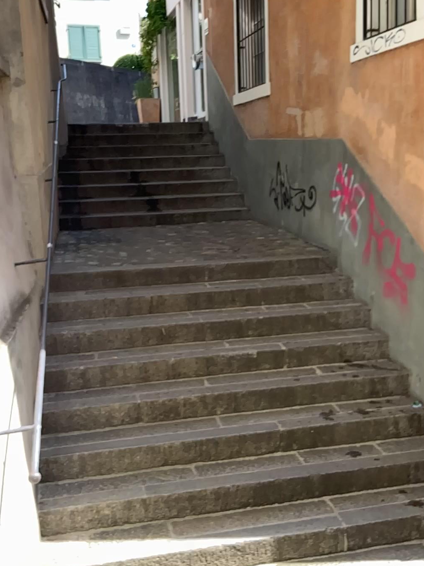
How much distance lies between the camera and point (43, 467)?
402cm

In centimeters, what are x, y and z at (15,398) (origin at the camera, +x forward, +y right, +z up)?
(350, -101, -59)

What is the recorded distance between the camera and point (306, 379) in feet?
15.5

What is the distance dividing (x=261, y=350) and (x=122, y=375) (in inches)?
40.5

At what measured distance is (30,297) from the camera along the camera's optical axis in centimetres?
470

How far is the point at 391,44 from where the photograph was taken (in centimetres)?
474

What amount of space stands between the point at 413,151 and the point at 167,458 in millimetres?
2575

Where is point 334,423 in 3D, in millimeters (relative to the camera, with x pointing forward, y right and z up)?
(4447, 801, -919)

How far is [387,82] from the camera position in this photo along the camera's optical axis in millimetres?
4828

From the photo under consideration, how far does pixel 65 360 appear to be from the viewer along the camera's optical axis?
184 inches

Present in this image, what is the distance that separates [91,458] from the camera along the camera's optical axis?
4092 millimetres

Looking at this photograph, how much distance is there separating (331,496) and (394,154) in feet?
7.79

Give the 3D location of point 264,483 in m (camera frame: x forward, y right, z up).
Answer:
(4.04, 0.31, -1.19)

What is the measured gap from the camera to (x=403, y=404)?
460cm

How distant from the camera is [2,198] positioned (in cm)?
450

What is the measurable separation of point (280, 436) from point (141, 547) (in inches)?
45.2
